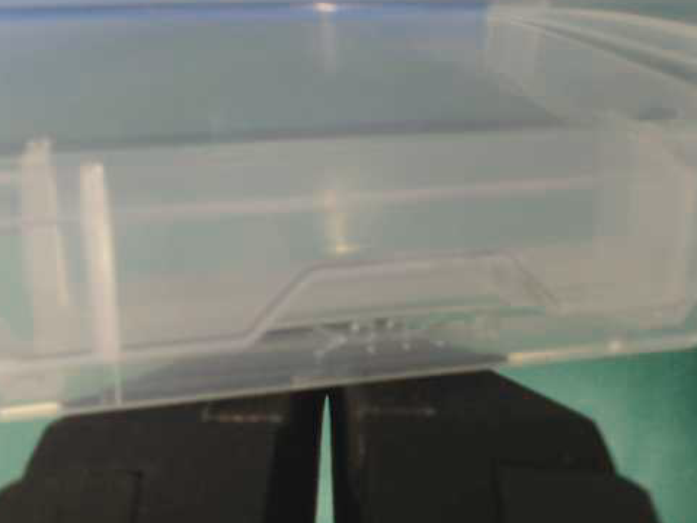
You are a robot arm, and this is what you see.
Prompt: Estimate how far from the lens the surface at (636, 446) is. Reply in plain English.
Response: It's roughly 32.9 centimeters from the lens.

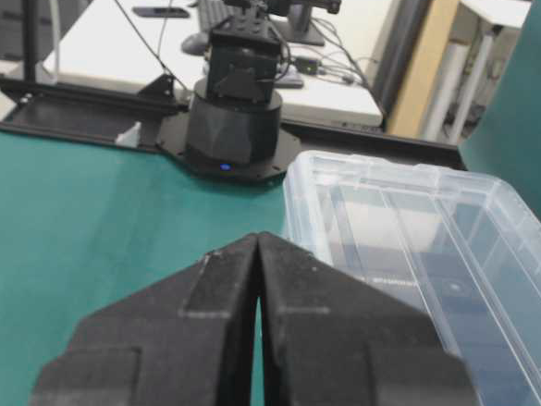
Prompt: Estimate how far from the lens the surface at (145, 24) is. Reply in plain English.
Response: It's roughly 131.0 centimeters from the lens.

